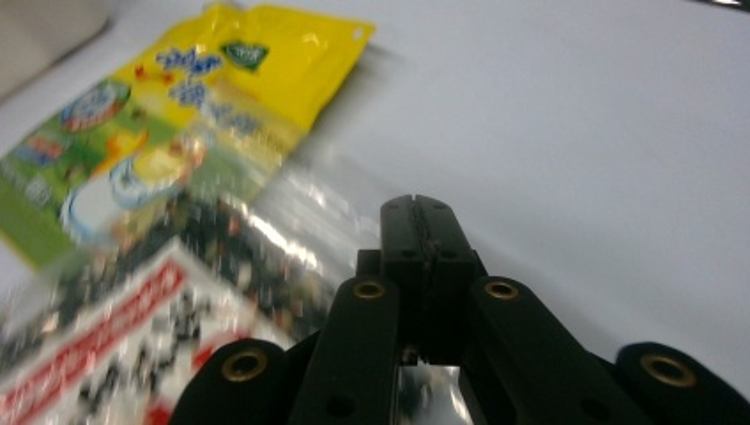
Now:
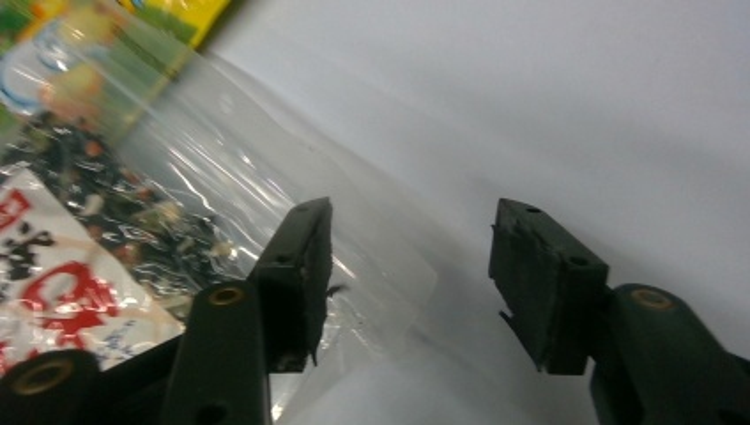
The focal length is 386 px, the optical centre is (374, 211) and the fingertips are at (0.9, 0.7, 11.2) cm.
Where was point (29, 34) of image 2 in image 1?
[106, 166]
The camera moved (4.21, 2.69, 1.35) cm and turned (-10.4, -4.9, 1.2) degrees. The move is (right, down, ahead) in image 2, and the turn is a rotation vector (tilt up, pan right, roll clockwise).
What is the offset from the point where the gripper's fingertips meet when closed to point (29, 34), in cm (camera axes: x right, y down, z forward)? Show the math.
In image 1: (106, 166)
Lens distortion: small
Without the rotation = (106, 166) rotated by (10.4, 4.9, -1.2) degrees = (142, 102)
Disparity in x = 142 - 29 = 113 px
Pixels from centre = 142 - 374 = -232 px
Depth = (focal length * move right - pixels from centre * move ahead) / disparity = (386 * 4.21 - (-232) * 1.35) / 113 = (1625.06 - (-313.2)) / 113 = 1938.26 / 113 = 17.2 cm
Right of the camera ~ -15.5 cm
Down from the camera ~ -8.0 cm
From the fingertips = (right, down, depth) - fingertips = (-15.5, -8.0, 17.2) - (0.9, 0.7, 11.2) = (-16.4, -8.7, 6.0) cm
Between the fingers? no
